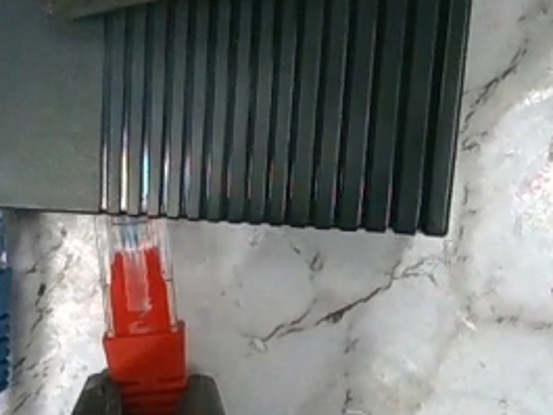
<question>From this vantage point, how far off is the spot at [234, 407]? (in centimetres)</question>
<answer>15.0</answer>
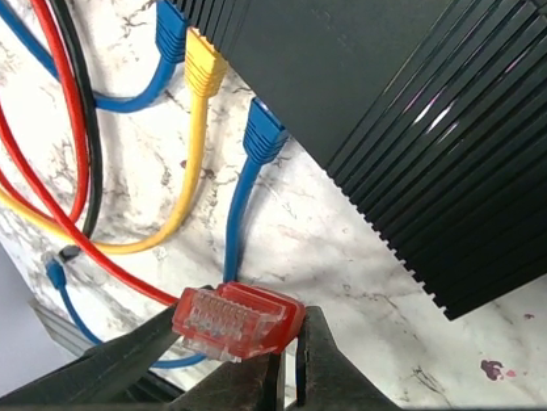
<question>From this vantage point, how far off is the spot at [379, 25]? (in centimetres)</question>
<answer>10.1</answer>
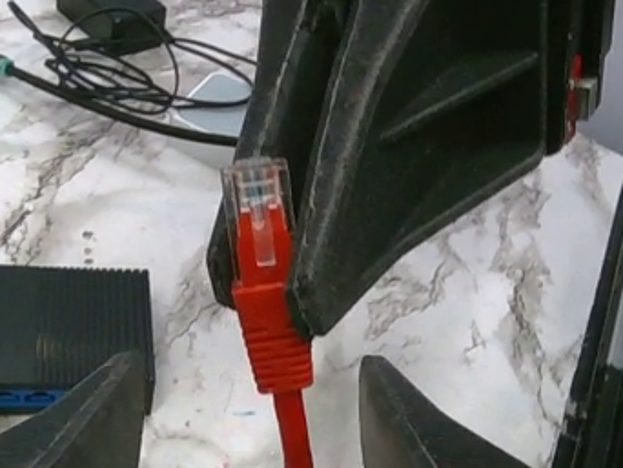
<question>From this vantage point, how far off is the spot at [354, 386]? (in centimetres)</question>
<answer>36.7</answer>
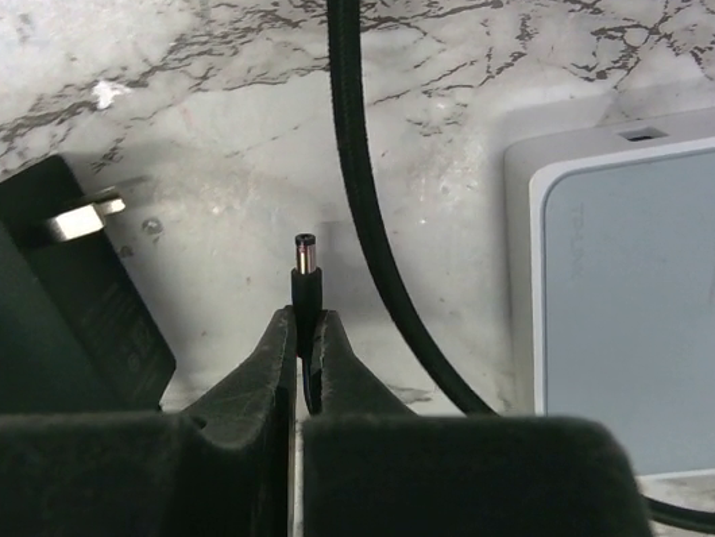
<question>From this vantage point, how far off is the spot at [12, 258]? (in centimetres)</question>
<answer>11.6</answer>
